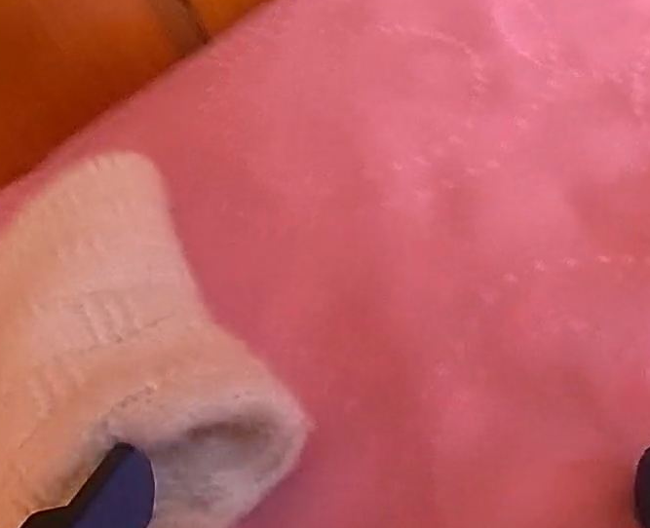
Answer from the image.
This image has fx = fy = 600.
Operator: What is the depth value of the surface at (230, 456) in mm?
Robot: 115 millimeters
Operator: Need depth of the rounded sleeve cuff located at (235, 441) from the camera. Use mm.
Robot: 115 millimeters
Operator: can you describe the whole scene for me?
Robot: a cream knitted item with a rounded, open end lies on a pink surface with faint stitched-looking lines. a dark gripper tip is at the item's opening, and another dark tip just shows at the right edge. an orange-brown surface with a dark line across it fills the top left corner.
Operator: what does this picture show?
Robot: a close-up of a cream knit item, maybe a sock or a sleeve, on a pink surface with dark gripper tips at the edges.
Operator: Taking the surface at (535, 140) as the closer one, how much farther is the surface at (520, 24) in mm?
Robot: 39 millimeters
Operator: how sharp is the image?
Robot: it's fairly soft and a bit blurry, with little fine detail.
